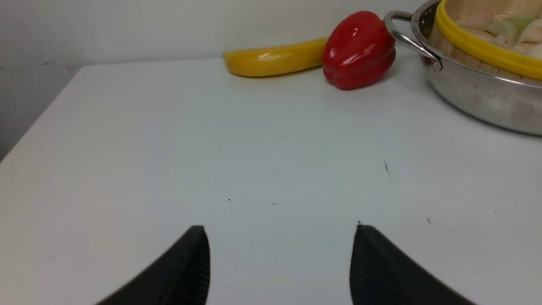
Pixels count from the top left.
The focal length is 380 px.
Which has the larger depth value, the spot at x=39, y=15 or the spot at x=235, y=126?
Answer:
The spot at x=39, y=15.
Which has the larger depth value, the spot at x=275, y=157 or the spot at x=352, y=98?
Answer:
The spot at x=352, y=98.
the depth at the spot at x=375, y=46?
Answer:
~16.9 inches.
